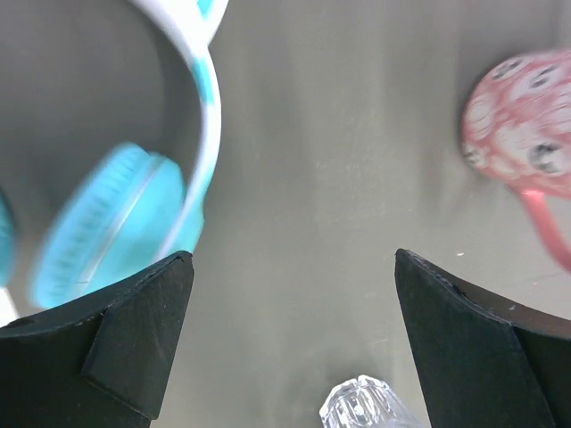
Seen from the camera, the point at [289, 230] lies at a depth of 0.241 m.
The point at [358, 84] appears at a camera distance of 0.222 m.
Measured in 3D, the distance from the point at [149, 226] to the point at [210, 260] is 0.086 m.
Between the point at [284, 209] and the point at [149, 226], the nearer to the camera turns out to be the point at [149, 226].
The point at [210, 260] lies at roughly 0.234 m from the camera.
